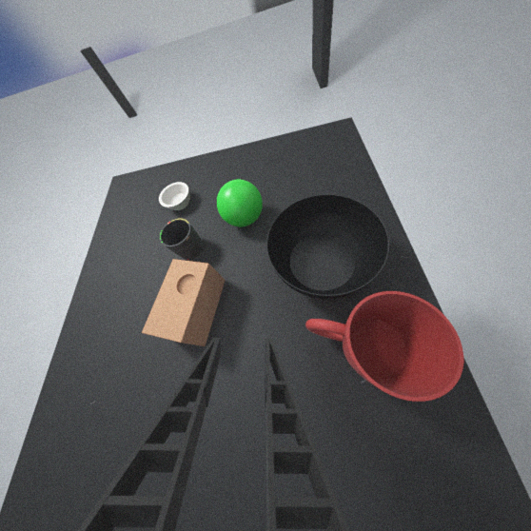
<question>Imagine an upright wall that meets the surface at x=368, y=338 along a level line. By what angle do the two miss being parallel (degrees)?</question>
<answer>about 90 deg</answer>
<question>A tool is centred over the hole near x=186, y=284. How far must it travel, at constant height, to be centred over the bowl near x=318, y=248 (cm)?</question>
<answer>about 16cm</answer>
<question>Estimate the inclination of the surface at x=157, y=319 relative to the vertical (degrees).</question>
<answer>about 90 deg</answer>
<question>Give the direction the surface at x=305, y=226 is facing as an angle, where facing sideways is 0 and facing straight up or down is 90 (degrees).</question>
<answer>about 34 deg</answer>
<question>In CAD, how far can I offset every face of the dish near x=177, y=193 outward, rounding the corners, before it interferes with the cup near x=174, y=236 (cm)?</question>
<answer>about 6cm</answer>
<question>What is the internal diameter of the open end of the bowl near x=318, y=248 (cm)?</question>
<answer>about 13cm</answer>
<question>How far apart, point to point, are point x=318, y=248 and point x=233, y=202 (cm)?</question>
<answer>about 13cm</answer>
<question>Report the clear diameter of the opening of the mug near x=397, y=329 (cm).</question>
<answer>about 7cm</answer>
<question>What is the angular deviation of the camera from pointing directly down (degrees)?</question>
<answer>about 27 deg</answer>
